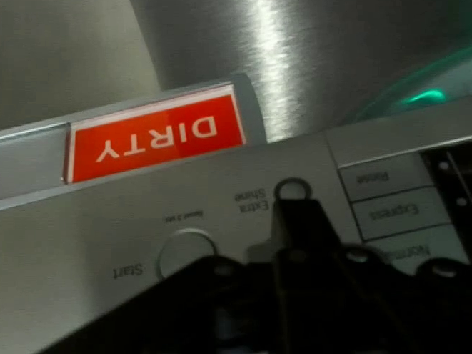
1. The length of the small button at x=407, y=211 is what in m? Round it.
0.03
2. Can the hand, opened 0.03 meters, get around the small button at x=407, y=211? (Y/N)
Y
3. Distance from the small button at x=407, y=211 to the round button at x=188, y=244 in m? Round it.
0.08
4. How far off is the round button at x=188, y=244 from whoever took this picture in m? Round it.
0.19
